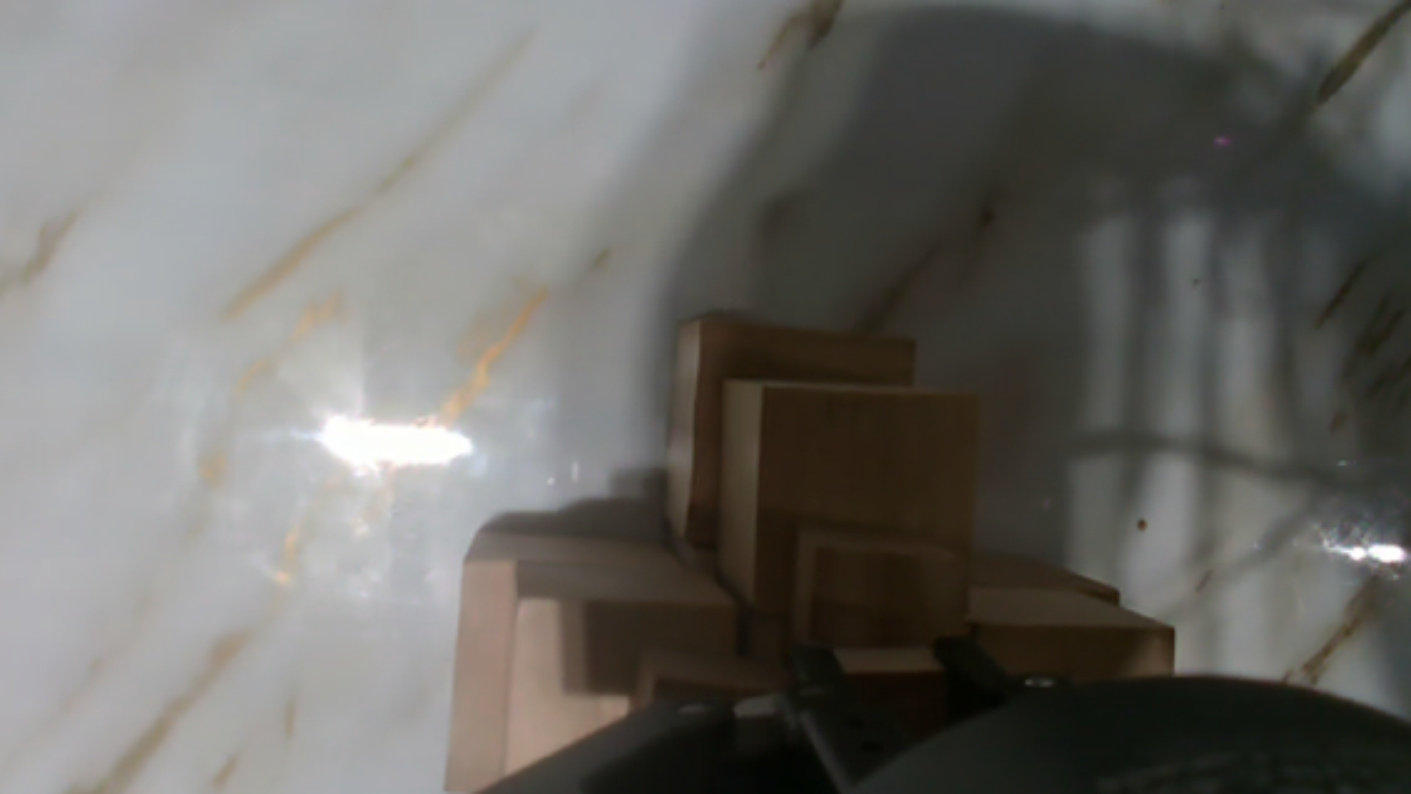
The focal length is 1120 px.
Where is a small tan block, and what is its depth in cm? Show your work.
Position in the image: (879, 581)
Edge pixels: (795, 587), (966, 587)
Size in the image = 966 − 795 = 171 px
Actual size ≈ 3.6 cm
Distance from the camera = focal length × actual size ÷ size in the image = 1120 × 3.6 ÷ 171 = 23.6 cm
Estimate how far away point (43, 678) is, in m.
0.326
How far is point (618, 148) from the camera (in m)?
0.342
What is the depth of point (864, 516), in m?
0.243
